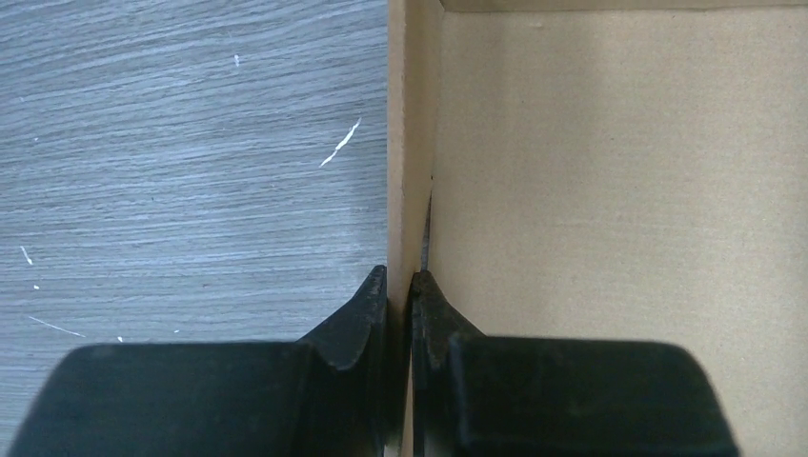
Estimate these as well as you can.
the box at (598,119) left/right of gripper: right
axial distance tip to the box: 4cm
